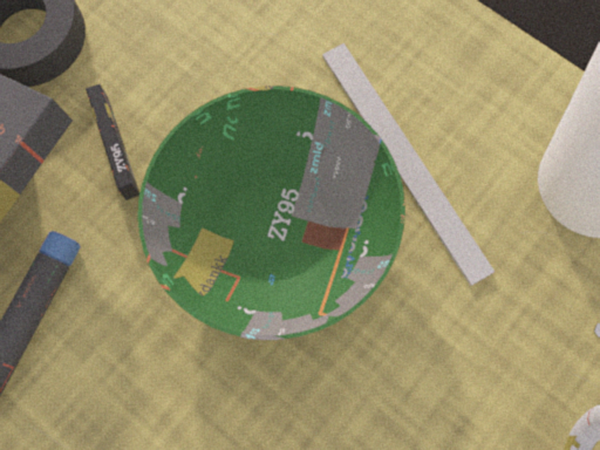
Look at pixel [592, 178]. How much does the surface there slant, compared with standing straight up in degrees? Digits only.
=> 6
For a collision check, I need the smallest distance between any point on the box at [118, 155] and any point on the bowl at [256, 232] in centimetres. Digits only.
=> 2.0
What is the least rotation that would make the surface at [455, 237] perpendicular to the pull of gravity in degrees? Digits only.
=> 0
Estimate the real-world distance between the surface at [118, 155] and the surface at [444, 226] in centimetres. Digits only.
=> 15.5
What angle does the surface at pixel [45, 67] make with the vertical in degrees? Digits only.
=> 0
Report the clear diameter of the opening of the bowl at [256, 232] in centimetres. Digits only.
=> 10.9
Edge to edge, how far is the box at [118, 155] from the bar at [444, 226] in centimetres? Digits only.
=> 10.8
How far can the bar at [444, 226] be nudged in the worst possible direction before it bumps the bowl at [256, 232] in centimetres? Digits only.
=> 2.6
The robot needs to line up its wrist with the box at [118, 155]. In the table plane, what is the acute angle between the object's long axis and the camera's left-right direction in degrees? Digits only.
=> 69
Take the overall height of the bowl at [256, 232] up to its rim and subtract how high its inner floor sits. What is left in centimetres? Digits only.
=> 3.3
